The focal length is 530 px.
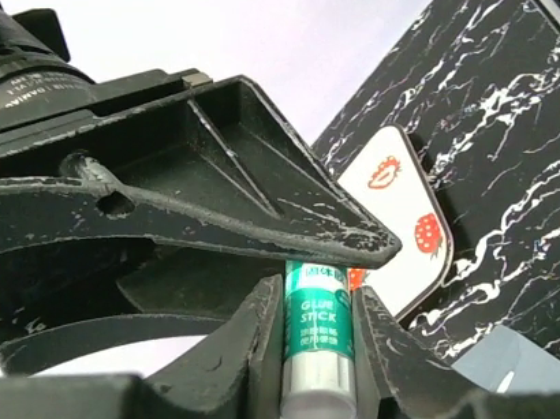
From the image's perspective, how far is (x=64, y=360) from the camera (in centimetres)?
18.0

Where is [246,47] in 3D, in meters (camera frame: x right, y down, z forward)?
(-0.050, -0.252, 0.845)

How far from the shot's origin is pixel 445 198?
58.4 cm

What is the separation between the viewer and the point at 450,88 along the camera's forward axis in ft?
2.100

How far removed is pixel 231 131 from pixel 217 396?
126 millimetres

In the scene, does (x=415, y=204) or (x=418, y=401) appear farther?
(x=415, y=204)

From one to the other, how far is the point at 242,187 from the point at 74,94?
0.059 meters

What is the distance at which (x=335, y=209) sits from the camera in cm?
16.4

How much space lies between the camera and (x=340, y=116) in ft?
2.828

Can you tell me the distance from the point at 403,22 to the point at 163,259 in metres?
0.706

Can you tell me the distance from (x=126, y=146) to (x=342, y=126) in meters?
0.706

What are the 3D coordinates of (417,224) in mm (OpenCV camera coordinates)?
(159, 17, 604)

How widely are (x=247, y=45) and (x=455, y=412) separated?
0.849m

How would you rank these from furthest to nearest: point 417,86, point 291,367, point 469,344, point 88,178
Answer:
point 417,86 → point 469,344 → point 88,178 → point 291,367

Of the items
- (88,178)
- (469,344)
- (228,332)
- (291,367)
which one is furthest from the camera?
(469,344)

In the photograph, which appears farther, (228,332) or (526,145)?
(526,145)

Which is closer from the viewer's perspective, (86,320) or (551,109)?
(86,320)

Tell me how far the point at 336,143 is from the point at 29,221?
72.5cm

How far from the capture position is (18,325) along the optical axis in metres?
0.170

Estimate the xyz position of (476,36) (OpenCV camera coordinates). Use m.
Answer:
(0.237, -0.210, 0.631)

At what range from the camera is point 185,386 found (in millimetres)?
79

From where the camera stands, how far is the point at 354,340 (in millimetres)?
129

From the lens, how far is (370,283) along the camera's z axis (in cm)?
64.6
